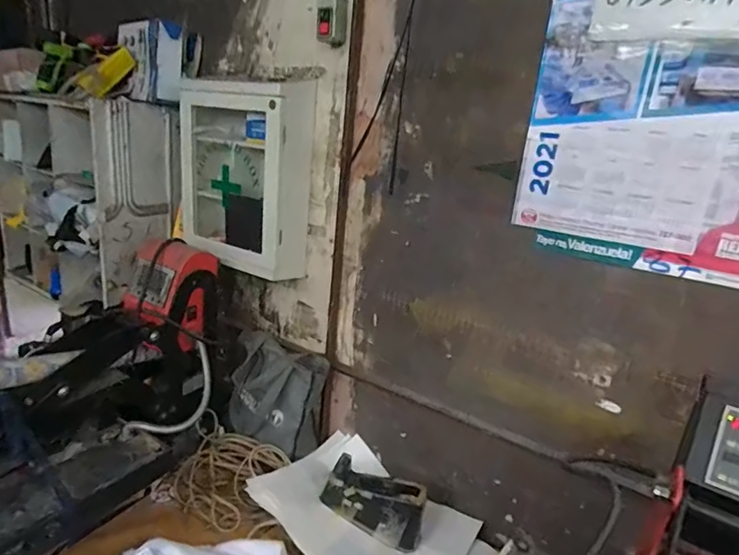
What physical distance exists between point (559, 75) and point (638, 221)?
0.836 ft

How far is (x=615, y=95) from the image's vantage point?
0.76 metres

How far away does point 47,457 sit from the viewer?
2.681 ft

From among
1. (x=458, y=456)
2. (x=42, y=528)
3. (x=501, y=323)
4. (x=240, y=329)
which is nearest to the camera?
(x=42, y=528)

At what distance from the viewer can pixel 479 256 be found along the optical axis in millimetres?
918

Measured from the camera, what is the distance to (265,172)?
3.213ft

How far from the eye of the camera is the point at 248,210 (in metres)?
1.05

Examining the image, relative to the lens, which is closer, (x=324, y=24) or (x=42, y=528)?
(x=42, y=528)

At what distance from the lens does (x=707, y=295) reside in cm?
75.9

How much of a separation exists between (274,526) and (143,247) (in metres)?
0.74

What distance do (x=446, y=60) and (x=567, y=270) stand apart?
41.4 centimetres

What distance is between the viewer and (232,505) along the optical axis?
0.97m

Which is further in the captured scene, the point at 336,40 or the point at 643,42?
the point at 336,40

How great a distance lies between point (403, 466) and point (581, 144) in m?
0.75

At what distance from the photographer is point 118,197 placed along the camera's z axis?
109.0cm

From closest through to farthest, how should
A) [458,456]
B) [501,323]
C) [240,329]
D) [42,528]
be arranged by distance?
[42,528]
[501,323]
[458,456]
[240,329]

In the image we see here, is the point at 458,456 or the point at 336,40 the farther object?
the point at 458,456

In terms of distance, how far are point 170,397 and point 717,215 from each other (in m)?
1.05

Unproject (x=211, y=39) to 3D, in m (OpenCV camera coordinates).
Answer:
(-0.378, -0.565, 1.130)

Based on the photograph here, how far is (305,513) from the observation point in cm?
95.2

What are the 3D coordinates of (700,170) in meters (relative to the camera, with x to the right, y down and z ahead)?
(0.459, -0.149, 0.729)

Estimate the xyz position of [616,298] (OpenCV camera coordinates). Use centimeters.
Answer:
(39.2, 3.4, 82.2)

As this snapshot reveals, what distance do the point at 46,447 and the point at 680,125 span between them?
1.16m
